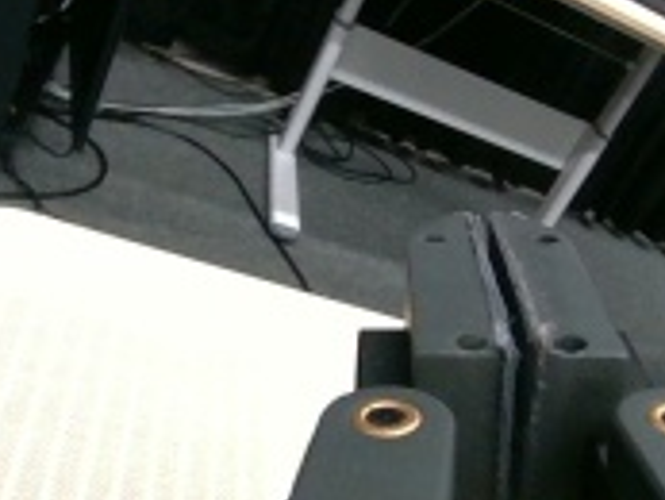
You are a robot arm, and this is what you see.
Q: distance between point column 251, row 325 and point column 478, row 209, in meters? The distance of point column 251, row 325 from point column 478, row 209 is about 2.05 meters.
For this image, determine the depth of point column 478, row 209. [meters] Measured from the camera, point column 478, row 209 is 2.44 meters away.
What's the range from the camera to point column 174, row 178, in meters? The z-distance from the camera to point column 174, row 178 is 1.89 meters.
